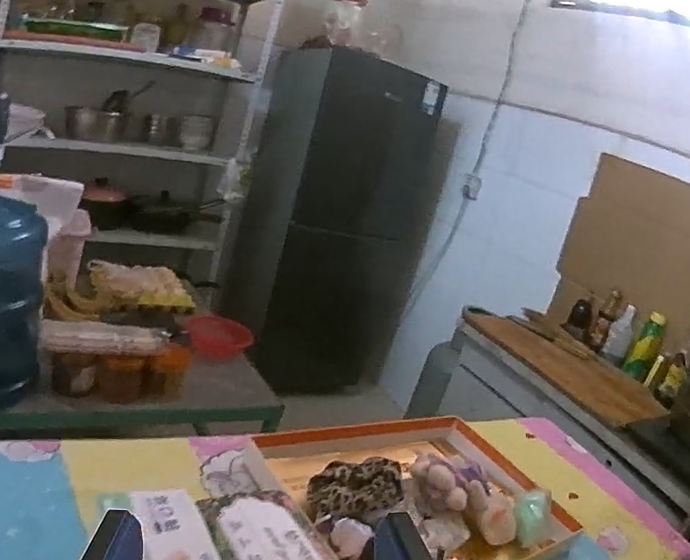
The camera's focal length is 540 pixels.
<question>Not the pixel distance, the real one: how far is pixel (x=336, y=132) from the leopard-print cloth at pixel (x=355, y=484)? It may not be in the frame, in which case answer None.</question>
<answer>Approximately 1.7 m</answer>
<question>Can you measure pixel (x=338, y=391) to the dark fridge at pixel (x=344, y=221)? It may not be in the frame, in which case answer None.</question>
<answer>Approximately 0.8 m</answer>
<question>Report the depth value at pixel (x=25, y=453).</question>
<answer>Approximately 0.4 m</answer>
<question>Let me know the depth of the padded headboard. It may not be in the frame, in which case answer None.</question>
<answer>None</answer>
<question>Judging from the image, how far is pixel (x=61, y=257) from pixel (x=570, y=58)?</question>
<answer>Approximately 1.9 m</answer>
